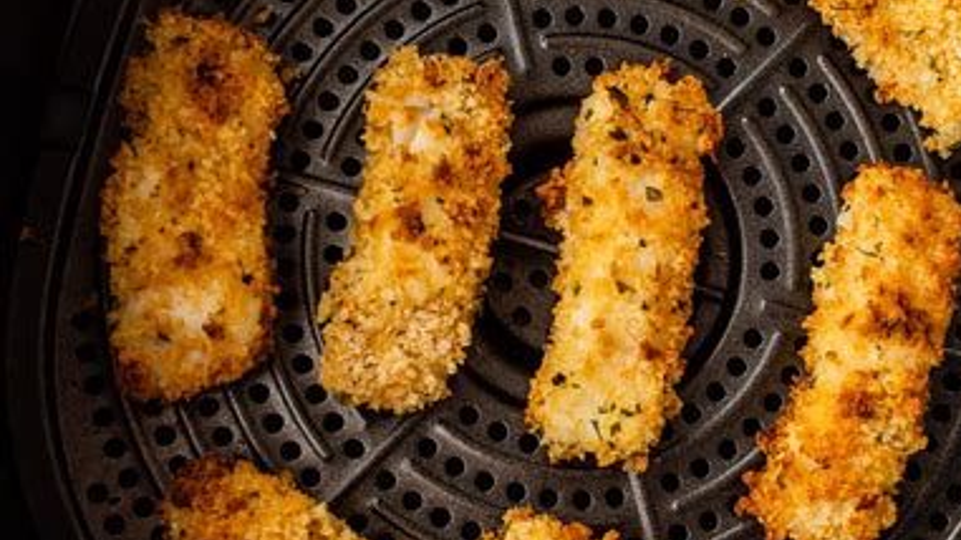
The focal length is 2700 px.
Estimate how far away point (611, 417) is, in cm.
48.4
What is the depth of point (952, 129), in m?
0.494
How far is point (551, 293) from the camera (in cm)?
50.1
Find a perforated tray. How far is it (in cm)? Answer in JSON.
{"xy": [742, 276], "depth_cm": 49.9}
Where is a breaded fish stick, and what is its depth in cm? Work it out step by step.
Position in the image: (624, 266)
Edge pixels: (594, 457), (659, 64)
Size in the image = √((659 − 594)² + (457 − 64)²) = 398 px
True size ≈ 7.2 cm
Depth = focal length × true size / size in the image = 2700 × 7.2 / 398 = 48.8 cm
